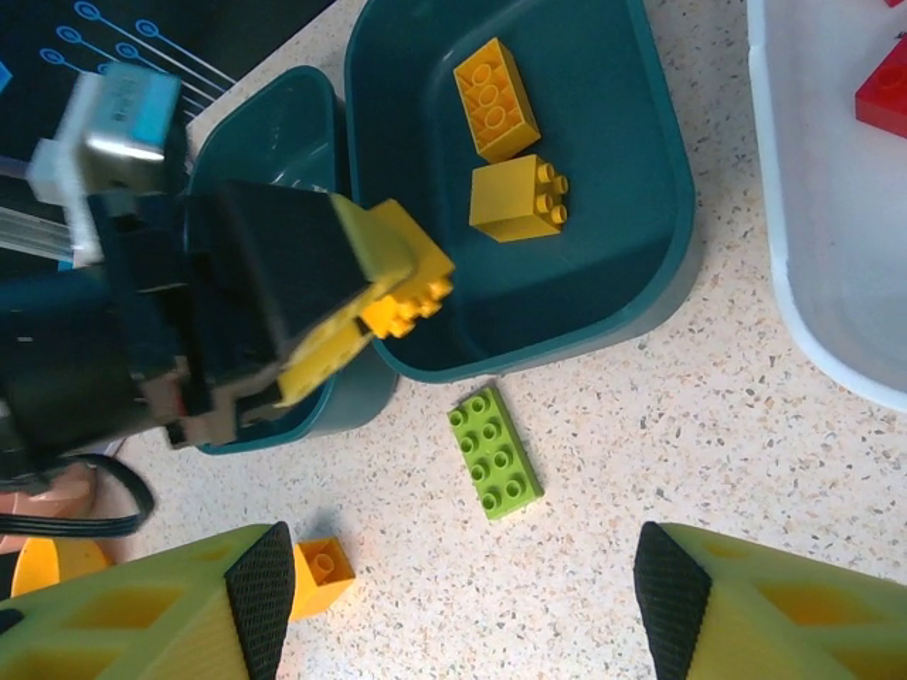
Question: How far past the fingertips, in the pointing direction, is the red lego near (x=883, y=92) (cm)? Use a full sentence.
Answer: Looking down the gripper's axis, the fingertips are behind the red lego near (x=883, y=92) by 15.7 cm.

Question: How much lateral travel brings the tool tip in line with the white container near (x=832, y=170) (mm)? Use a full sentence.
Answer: The lateral move that lines the hand up with the white container near (x=832, y=170) is 154 mm right.

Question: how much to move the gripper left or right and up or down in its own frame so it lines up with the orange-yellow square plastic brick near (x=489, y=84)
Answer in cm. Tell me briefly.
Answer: The gripper should go 1.6 cm right and 6.7 cm up.

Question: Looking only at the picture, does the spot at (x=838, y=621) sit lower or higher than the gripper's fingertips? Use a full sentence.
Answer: In the picture, the spot at (x=838, y=621) appears lower than the gripper's fingertips.

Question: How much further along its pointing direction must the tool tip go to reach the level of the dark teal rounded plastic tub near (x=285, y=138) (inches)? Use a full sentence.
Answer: Looking down the gripper's axis, the fingertips are behind the dark teal rounded plastic tub near (x=285, y=138) by 14.8 in.

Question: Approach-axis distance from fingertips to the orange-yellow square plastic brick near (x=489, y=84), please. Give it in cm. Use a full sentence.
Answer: Along where the gripper points, the separation between its tips and the orange-yellow square plastic brick near (x=489, y=84) is 27.7 cm.

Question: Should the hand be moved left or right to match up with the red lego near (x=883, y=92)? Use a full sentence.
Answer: The red lego near (x=883, y=92) is positioned to the gripper's right.

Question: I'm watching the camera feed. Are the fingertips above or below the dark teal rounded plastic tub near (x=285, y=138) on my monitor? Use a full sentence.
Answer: The fingertips appear below the dark teal rounded plastic tub near (x=285, y=138) in the camera image.

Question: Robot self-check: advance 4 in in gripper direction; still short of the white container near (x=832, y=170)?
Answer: yes

